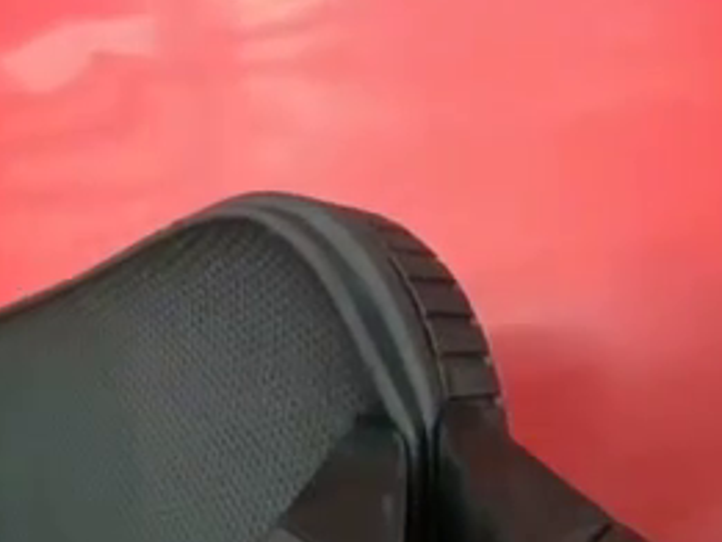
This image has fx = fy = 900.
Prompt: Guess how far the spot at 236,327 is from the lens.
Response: Around 12 centimetres.

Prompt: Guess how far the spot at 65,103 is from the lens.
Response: Around 29 centimetres.

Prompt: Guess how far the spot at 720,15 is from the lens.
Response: Around 26 centimetres.

